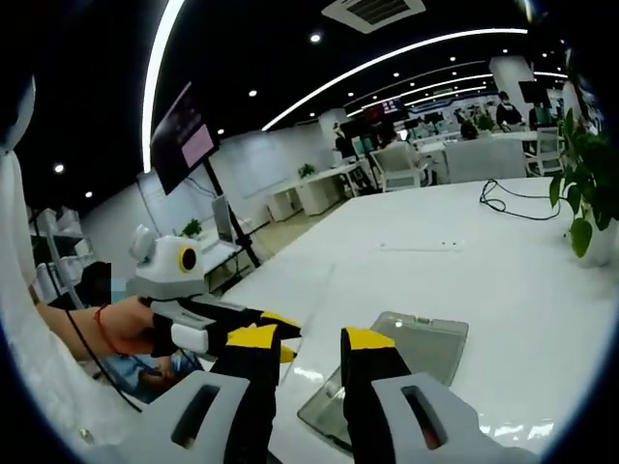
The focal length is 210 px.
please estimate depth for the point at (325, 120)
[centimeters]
Depth: 568.8cm.

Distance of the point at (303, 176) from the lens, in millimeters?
Estimated at 4787mm.

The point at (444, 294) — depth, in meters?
0.333m.

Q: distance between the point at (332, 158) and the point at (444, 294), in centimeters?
Straight line: 653.2cm.

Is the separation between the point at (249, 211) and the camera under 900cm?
yep

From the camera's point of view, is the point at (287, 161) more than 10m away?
nope

